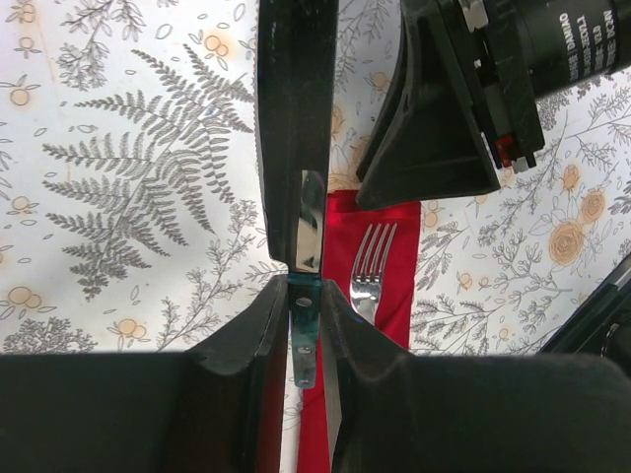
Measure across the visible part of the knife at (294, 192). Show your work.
True size ~ 1.9 cm
Endpoints: (262, 190), (326, 194)
Apparent size = sqrt((326 - 262)**2 + (194 - 190)**2) = 64 px
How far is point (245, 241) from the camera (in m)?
0.250
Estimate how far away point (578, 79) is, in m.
0.163
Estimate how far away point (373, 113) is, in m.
0.261
